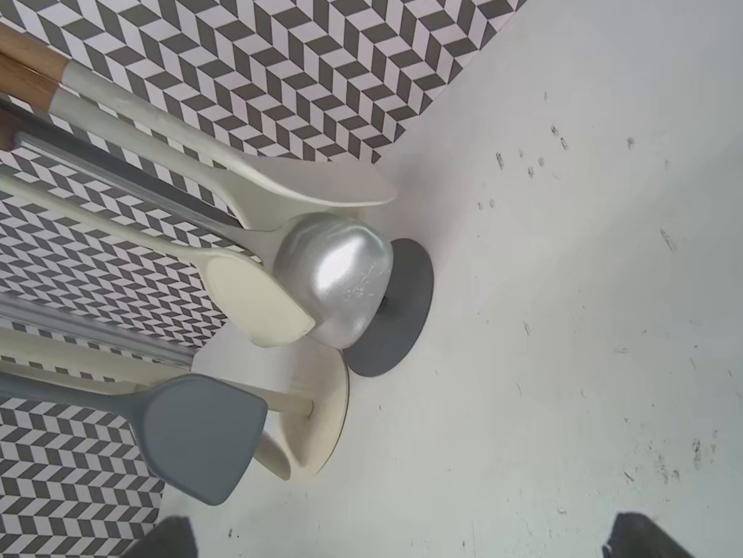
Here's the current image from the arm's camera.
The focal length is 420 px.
**Question:** Distance from the jaw tips to the spatula at x=247, y=294 along the approach axis, in centimetres? Roughly is fine.
**Answer:** ~21 cm

**Question:** Which way, and how far, should the hand shift sideways to be centered on the spatula at x=247, y=294, in centimetres? Roughly is fine.
**Answer:** left 10 cm

